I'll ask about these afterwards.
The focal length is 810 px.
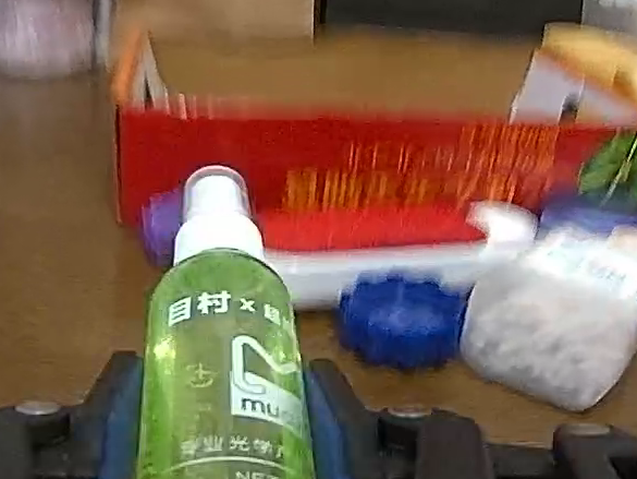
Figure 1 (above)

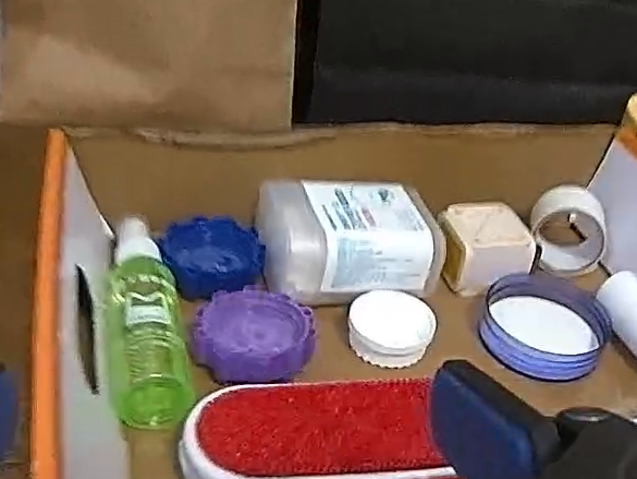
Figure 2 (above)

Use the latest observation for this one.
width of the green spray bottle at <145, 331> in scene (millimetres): 34
